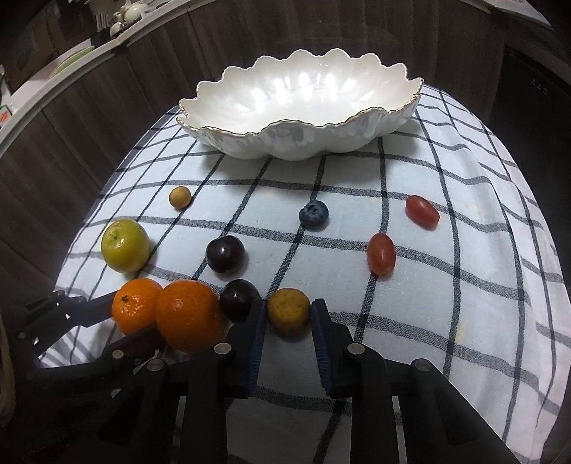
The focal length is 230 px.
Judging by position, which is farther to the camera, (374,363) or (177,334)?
(177,334)

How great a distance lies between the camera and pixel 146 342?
105 mm

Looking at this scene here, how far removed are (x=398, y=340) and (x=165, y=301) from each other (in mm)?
139

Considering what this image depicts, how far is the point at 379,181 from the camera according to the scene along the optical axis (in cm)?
18.7

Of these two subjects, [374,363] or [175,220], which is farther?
[175,220]

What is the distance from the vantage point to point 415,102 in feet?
0.492

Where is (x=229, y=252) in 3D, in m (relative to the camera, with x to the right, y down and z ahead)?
(-0.037, 0.013, 0.148)

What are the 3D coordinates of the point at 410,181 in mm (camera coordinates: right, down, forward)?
(111, -46, 179)

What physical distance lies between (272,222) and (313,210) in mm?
36

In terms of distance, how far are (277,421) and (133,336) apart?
0.097m

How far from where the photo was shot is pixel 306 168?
21.3cm

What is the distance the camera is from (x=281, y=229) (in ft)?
0.574

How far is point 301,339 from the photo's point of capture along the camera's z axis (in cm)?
12.4

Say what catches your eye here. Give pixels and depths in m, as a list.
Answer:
- dark plum [239,299]: 0.124 m
- small yellow-brown fruit [289,313]: 0.113 m
- white scalloped bowl [296,138]: 0.154 m
- blueberry [313,214]: 0.162 m

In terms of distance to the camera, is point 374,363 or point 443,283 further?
point 443,283

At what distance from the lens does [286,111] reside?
0.929 ft

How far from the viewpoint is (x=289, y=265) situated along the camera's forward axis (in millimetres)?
155

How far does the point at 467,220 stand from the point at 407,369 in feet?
0.477
